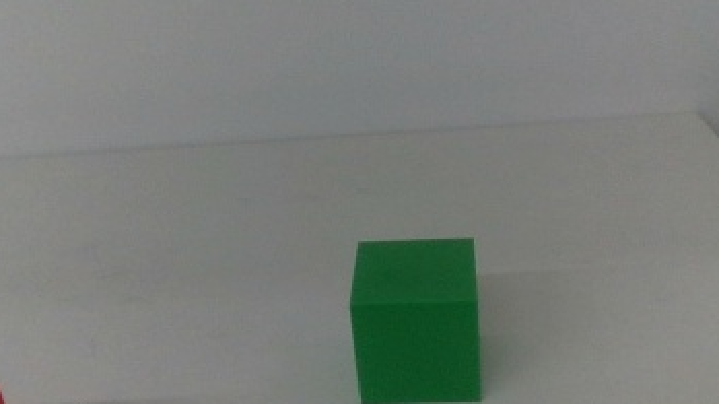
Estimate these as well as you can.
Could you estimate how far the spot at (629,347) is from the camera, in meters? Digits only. 0.409
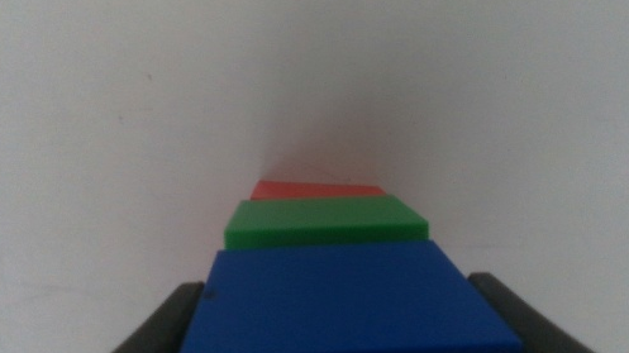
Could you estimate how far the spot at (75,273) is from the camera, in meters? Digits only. 0.228
